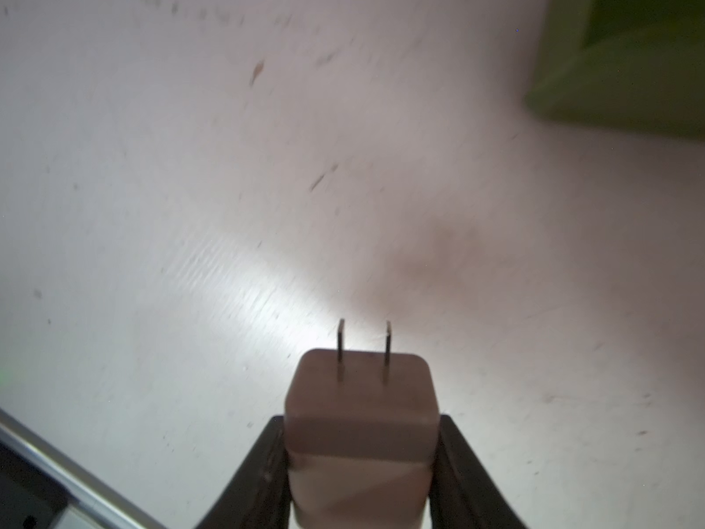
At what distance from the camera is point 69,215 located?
0.539 feet

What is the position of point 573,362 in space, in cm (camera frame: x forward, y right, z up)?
(15.3, 11.8, -4.9)

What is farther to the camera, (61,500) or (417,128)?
(61,500)

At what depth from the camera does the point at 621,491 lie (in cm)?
16.0

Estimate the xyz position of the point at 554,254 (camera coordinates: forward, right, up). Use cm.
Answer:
(14.6, 10.3, 0.5)

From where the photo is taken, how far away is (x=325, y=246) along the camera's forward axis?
15.5 centimetres

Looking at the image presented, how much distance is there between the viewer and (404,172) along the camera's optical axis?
146 mm

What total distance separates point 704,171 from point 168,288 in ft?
0.909

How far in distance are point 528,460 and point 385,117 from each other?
190 millimetres

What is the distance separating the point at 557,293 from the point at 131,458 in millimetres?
257

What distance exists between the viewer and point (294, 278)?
0.159 m

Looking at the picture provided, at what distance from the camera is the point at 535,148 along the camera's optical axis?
0.459 ft

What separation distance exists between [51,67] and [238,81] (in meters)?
0.094

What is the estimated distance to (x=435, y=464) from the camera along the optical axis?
0.244 ft

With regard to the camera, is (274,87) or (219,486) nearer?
(274,87)

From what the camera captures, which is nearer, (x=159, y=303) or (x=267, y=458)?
(x=267, y=458)

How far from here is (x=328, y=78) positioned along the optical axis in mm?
143
